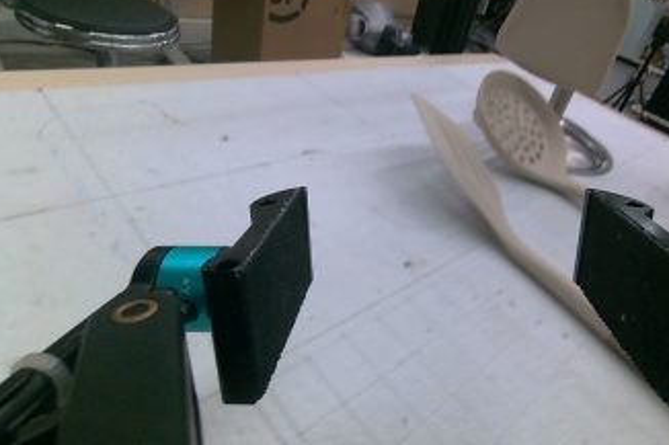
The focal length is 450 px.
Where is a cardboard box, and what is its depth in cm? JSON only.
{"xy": [280, 3], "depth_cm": 163.7}
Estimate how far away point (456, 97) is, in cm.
49.6
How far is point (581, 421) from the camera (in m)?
0.190
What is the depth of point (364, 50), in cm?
245.7
